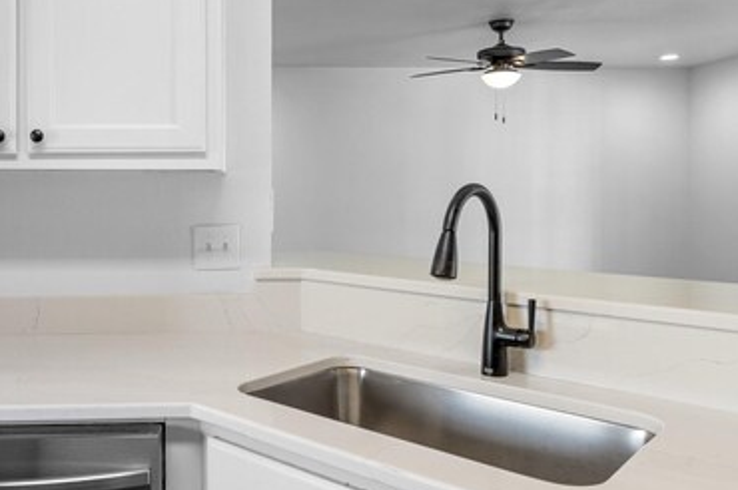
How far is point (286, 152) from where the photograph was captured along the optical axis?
6896 millimetres

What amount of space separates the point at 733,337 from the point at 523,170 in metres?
6.24

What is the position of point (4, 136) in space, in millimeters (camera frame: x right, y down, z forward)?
(-783, -234, 1509)

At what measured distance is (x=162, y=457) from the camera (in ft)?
4.05

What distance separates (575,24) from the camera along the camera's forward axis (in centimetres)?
573

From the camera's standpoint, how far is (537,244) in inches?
297

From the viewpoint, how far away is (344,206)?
23.1 feet

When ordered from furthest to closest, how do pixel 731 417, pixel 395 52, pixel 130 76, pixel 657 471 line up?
pixel 395 52 → pixel 130 76 → pixel 731 417 → pixel 657 471

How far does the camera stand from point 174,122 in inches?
62.7

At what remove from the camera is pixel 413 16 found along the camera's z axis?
5.25 metres

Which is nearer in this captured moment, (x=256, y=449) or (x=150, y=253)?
(x=256, y=449)

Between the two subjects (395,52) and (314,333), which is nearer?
(314,333)

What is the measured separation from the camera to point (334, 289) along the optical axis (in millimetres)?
1897

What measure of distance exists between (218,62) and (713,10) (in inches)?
190

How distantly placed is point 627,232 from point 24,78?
7127 millimetres

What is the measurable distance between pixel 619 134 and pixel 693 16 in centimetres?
218

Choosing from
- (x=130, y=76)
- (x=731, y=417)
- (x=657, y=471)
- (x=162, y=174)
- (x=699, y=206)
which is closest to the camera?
(x=657, y=471)

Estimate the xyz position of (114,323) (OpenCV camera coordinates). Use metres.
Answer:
(-0.66, 0.20, 1.86)

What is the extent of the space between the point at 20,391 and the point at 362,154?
233 inches

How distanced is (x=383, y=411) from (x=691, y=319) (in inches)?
24.0

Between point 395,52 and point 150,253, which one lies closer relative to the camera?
point 150,253

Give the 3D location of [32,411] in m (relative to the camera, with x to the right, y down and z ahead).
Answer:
(-0.57, 0.28, 1.20)

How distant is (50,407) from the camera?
1212mm
